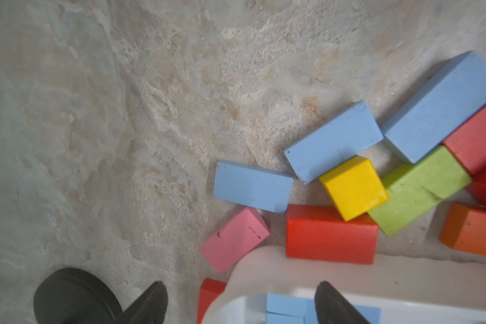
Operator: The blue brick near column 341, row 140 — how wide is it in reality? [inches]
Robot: 1.1
